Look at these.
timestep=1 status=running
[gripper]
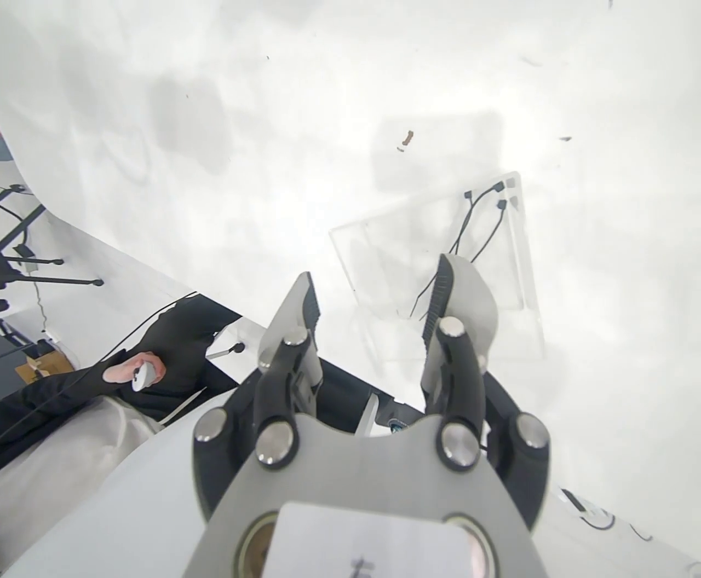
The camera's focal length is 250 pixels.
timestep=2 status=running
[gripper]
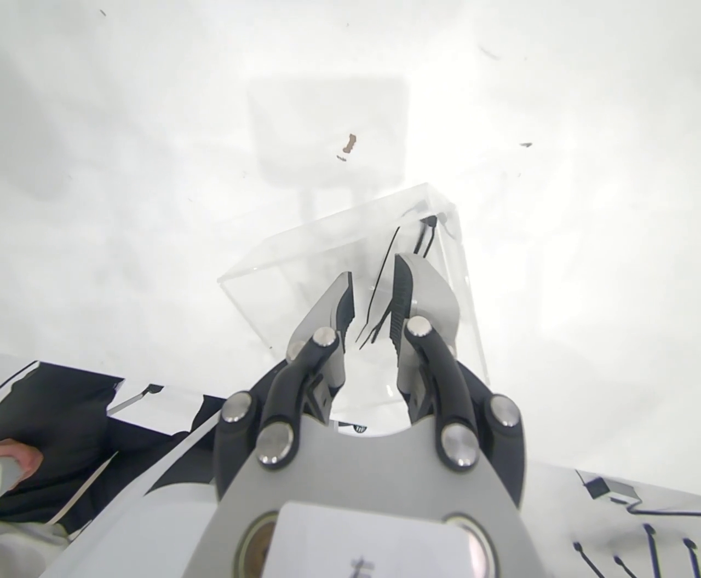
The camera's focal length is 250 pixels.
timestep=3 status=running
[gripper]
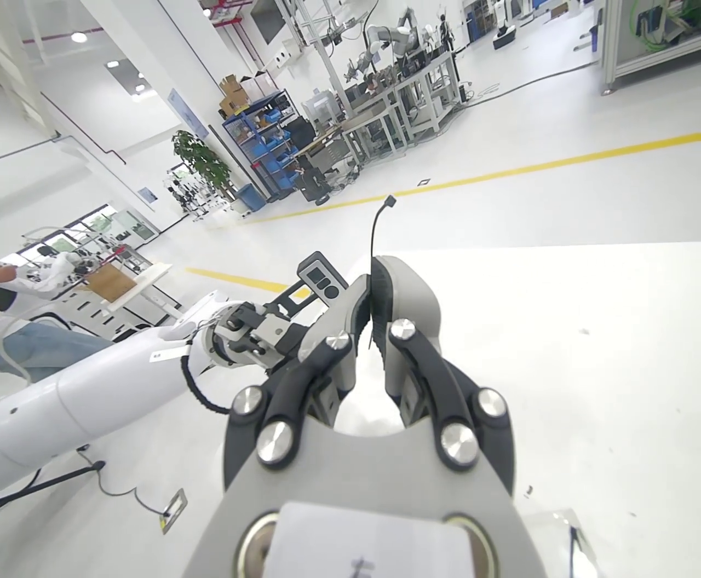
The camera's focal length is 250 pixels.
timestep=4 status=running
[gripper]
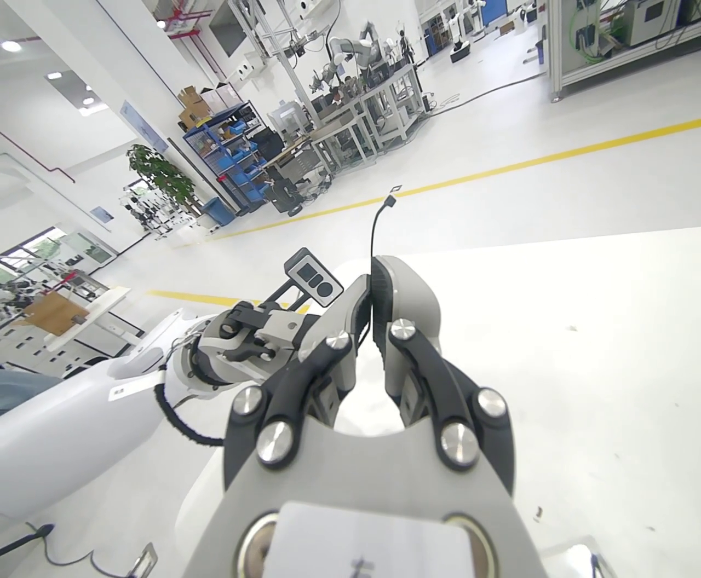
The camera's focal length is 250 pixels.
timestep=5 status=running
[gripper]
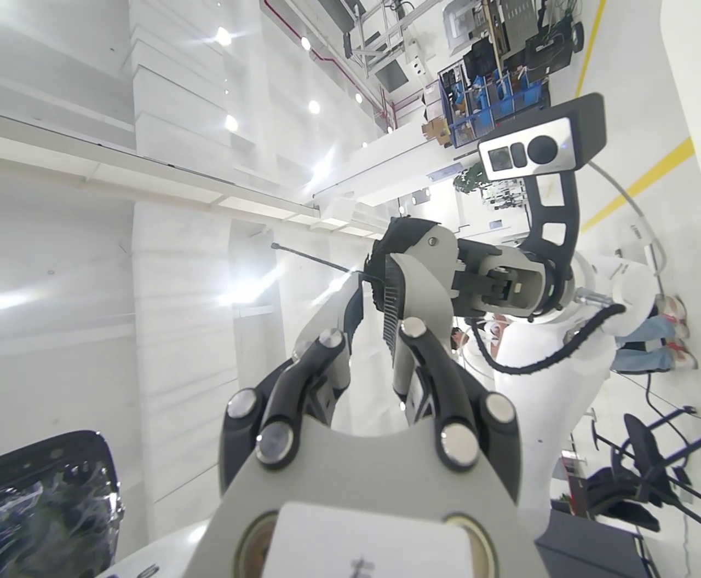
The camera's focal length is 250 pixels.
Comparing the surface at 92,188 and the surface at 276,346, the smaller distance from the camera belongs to the surface at 92,188.
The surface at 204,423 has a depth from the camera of four hundred four centimetres.
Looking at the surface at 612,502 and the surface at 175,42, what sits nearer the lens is the surface at 612,502.
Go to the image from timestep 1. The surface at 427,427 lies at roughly six centimetres from the camera.
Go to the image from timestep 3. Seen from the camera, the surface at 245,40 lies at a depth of five hundred fifty-one centimetres.
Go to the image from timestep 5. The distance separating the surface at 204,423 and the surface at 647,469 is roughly five hundred thirty-four centimetres.
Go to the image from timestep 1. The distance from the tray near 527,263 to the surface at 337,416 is fifty-two centimetres.
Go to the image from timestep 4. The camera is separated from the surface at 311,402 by seven centimetres.
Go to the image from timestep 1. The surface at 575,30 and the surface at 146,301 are two hundred forty-six centimetres apart.
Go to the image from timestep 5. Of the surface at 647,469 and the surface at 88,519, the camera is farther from the surface at 647,469.
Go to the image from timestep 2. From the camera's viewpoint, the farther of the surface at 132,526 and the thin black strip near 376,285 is the surface at 132,526.
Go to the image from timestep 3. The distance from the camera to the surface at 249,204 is five hundred twenty-six centimetres.
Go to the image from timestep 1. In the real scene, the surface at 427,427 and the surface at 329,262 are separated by fifteen centimetres, point to point.
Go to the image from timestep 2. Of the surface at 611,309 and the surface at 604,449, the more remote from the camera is the surface at 604,449.
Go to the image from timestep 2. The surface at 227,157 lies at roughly eleven centimetres from the camera.
